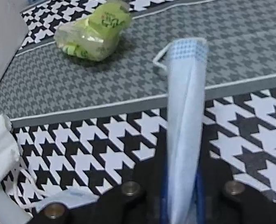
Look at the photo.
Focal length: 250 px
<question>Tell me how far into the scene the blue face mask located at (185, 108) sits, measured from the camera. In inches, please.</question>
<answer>3.8 inches from the camera.</answer>
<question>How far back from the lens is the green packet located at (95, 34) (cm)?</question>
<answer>About 19.1 centimetres.</answer>
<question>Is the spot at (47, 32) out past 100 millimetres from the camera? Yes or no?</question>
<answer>Yes</answer>
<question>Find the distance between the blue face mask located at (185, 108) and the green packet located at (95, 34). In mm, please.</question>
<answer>It comes to 124 millimetres.</answer>
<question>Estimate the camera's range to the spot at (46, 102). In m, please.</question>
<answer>It's about 0.221 metres away.</answer>
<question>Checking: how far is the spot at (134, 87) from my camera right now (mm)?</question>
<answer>It's about 189 millimetres away.</answer>
